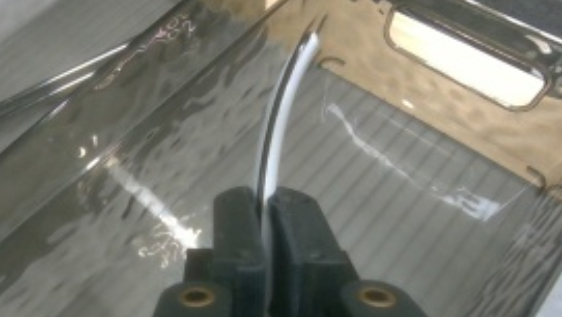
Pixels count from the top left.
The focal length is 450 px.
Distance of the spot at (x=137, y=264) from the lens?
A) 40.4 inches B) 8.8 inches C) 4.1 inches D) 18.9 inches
B
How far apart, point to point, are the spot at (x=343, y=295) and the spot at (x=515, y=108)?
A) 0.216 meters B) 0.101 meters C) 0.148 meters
A
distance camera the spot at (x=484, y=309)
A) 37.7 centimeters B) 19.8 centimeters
B
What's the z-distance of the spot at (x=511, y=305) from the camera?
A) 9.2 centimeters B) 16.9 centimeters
B
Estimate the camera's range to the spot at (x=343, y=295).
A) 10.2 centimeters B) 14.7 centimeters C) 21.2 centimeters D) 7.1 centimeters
D
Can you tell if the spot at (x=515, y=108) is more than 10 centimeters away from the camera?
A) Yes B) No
A
